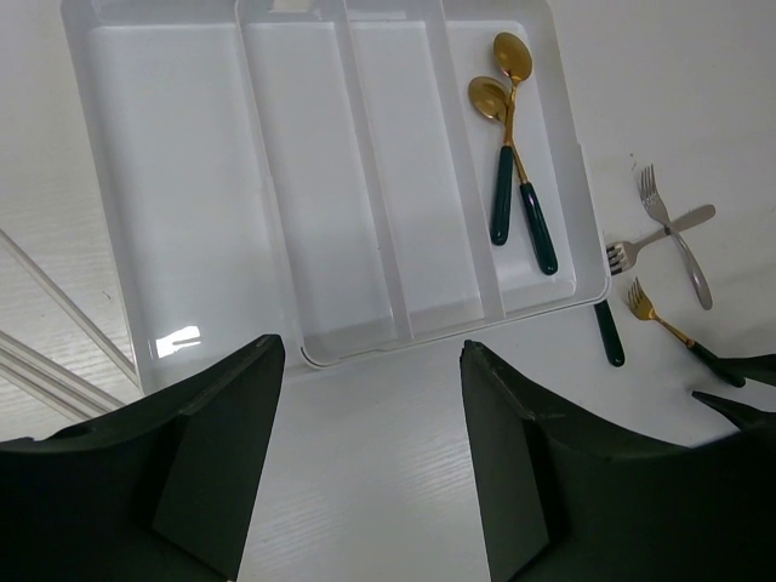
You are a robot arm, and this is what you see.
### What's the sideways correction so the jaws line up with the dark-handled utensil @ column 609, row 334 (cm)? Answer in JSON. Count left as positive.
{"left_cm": -21.2}

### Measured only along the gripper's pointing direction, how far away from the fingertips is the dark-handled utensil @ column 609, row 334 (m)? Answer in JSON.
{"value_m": 0.175}

